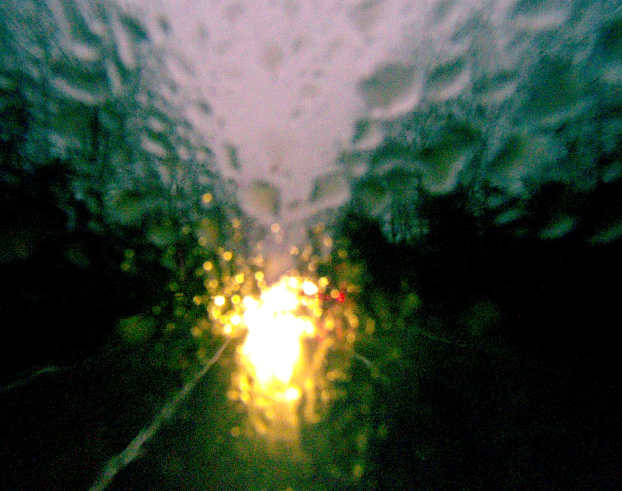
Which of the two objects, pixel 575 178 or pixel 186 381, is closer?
pixel 186 381

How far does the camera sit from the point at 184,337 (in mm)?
15934

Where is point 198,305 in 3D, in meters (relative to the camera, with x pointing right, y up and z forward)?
(-13.32, -6.97, 46.12)

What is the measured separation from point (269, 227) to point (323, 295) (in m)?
48.5

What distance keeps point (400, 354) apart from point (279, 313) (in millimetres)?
15024

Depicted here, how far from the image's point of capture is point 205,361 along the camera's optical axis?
9651mm

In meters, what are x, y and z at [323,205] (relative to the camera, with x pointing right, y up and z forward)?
(2.13, 6.94, 73.19)

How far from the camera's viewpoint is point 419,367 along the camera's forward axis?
8.78 meters

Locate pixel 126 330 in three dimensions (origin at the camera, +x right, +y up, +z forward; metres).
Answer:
(-9.80, -4.42, 20.17)

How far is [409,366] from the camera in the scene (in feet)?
28.9

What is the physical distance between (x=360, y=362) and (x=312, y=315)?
17006mm

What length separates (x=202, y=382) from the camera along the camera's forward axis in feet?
23.7

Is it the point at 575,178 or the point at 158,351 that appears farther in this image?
the point at 575,178

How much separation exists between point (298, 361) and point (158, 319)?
21.3 meters

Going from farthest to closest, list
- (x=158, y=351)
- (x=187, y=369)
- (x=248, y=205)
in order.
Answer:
1. (x=248, y=205)
2. (x=158, y=351)
3. (x=187, y=369)

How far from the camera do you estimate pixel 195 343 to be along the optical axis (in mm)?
13703

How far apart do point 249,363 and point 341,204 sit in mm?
64394

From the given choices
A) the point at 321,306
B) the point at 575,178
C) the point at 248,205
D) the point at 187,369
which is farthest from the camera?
the point at 248,205

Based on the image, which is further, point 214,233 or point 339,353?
point 214,233

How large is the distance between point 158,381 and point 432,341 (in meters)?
9.33

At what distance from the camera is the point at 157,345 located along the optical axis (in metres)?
13.3

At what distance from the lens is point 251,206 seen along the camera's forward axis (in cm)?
7248

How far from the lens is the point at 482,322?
21.5 metres
